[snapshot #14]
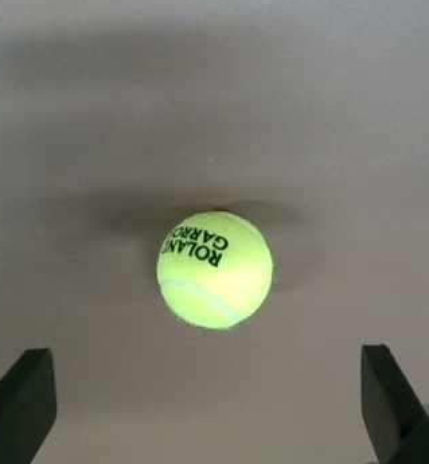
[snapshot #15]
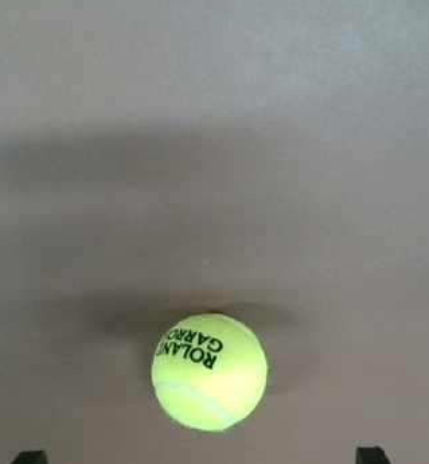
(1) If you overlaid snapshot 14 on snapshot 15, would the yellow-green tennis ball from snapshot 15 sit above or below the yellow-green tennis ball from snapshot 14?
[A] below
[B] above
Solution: A
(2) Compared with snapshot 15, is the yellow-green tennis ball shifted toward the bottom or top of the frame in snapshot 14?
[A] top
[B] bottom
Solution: A
